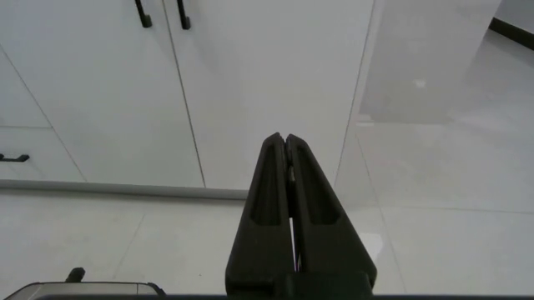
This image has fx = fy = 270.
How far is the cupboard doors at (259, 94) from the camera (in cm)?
61.8
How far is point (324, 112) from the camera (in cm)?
64.7
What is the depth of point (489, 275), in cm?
74.0
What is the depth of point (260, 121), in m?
0.672
